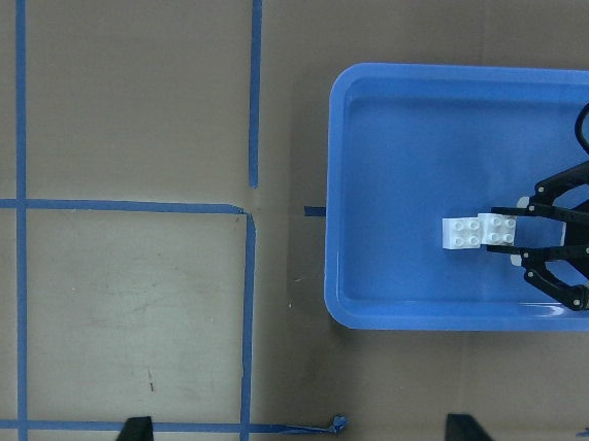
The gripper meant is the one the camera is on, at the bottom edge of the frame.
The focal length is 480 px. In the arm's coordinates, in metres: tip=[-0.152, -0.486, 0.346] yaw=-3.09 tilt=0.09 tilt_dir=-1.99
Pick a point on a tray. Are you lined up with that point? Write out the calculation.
Tray: at (448, 77)
Where the gripper would land: (266, 290)
Gap right in the picture ≈ 0.182 m
Gap up in the picture ≈ 0.213 m
Picture right, in the arm's axes = (cos(yaw), sin(yaw)) = (cos(-3.09), sin(-3.09)) = (-0.999, -0.052)
Picture up, in the arm's axes = (-sin(yaw), cos(yaw)) = (0.052, -0.999)
Move = gap right · picture right + gap up · picture up = 0.182 · (-0.999, -0.052) + 0.213 · (0.052, -0.999) = (-0.171, -0.222) m
Goal = tip + move = (-0.152, -0.486) + (-0.171, -0.222) = (-0.323, -0.708) m
Distance to move = √((-0.171)² + (-0.222)²) = 0.280 m
Lined up (within 0.02 m)? 0.280 ≥ 0.02, so no
